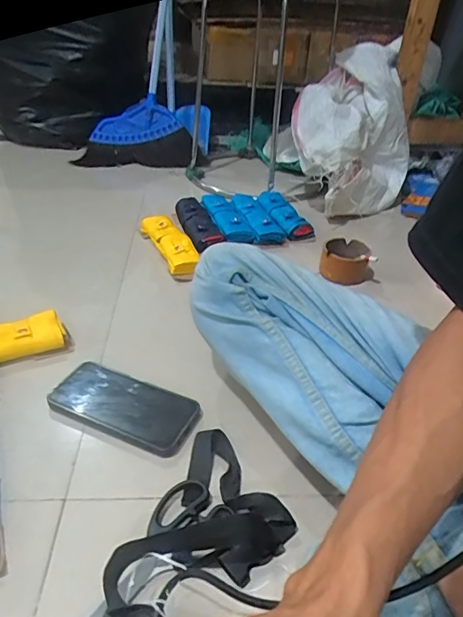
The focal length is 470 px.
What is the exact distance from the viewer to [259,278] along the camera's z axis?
0.506 m

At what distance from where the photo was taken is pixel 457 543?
1.111ft

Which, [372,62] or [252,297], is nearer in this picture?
[252,297]

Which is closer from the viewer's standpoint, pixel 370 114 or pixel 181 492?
pixel 181 492

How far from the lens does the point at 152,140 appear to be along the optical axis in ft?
4.245

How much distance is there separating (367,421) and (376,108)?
91.9 cm

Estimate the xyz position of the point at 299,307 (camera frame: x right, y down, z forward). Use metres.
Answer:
(0.071, -0.001, 0.483)

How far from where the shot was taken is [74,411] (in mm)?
527

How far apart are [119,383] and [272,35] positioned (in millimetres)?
1316

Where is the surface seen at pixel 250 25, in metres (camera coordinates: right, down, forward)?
(0.066, -0.998, 1.645)

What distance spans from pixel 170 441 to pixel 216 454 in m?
0.052

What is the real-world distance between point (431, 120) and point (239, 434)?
109.9 centimetres

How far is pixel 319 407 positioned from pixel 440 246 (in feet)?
0.568

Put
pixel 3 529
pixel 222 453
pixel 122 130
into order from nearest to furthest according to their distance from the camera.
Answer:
1. pixel 3 529
2. pixel 222 453
3. pixel 122 130

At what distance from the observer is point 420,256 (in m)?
0.382

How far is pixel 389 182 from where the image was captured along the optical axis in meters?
1.148

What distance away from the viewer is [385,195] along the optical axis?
1.134 metres

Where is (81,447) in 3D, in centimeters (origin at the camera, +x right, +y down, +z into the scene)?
(-16.0, 14.8, 49.6)

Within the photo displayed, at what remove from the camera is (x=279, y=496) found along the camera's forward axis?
0.466 m

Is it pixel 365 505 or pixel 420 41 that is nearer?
pixel 365 505

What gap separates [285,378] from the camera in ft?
1.486

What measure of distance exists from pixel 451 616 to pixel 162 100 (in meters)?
1.460

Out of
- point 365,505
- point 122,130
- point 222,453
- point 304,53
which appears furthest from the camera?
point 304,53
